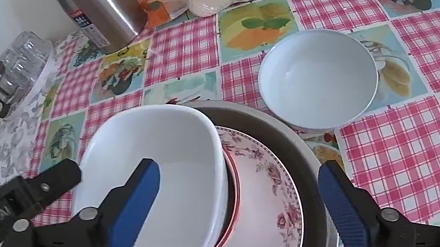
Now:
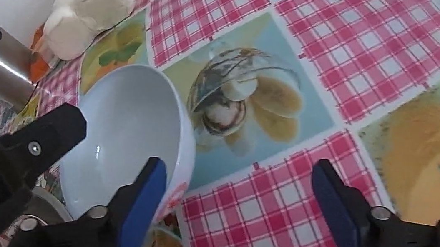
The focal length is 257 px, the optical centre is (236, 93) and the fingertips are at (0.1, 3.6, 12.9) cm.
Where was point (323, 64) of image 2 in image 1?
[420, 61]
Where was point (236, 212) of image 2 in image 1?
[378, 132]
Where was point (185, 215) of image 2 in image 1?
[342, 134]
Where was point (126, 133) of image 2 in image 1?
[316, 73]
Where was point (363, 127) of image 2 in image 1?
out of view
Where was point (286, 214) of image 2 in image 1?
[406, 134]
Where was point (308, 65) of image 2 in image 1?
[412, 59]
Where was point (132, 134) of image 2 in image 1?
[322, 76]
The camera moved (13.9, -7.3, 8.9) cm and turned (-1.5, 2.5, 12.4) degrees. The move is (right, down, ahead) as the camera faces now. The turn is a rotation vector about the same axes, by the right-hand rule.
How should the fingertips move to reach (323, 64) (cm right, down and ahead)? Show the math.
Same point in image 1: (420, 61)
Lens distortion: too large to triangulate
Depth: about 17.2 cm
Right of the camera: about 6.0 cm
Down from the camera: about -2.0 cm
From the fingertips = (right, down, depth) - fingertips = (6.0, -2.0, 17.2) - (0.1, 3.6, 12.9) = (5.9, -5.6, 4.3) cm
Between the fingers? no
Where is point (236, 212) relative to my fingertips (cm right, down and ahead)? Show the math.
Same point in image 1: (378, 132)
Lens distortion: too large to triangulate
Depth: about 14.9 cm
Right of the camera: about 0.0 cm
Down from the camera: about 7.5 cm
From the fingertips = (right, down, depth) - fingertips = (0.0, 7.5, 14.9) - (0.1, 3.6, 12.9) = (-0.1, 3.9, 2.0) cm
Between the fingers? no
